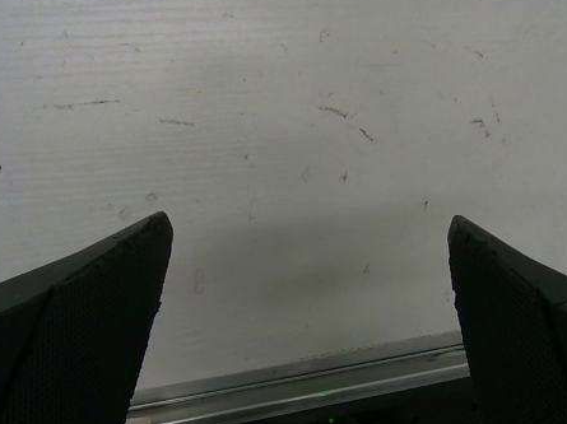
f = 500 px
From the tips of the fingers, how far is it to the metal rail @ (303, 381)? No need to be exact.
about 7 in

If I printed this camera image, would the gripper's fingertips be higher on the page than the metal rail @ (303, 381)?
yes

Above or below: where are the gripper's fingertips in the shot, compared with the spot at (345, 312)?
above

